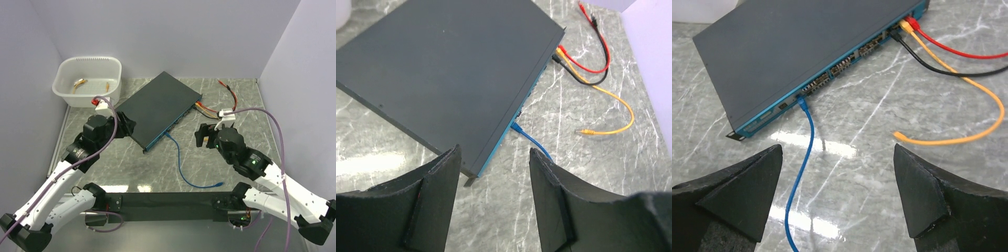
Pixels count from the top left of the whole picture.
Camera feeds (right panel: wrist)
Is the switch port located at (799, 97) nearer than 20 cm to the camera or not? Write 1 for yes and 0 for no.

0

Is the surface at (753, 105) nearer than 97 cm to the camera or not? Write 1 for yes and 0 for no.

1

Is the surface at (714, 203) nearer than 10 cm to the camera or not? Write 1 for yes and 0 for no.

1

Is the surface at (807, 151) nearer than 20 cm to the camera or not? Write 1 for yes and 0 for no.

0

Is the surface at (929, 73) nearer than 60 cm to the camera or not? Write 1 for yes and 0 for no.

1

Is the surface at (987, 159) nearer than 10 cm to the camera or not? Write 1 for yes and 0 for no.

0

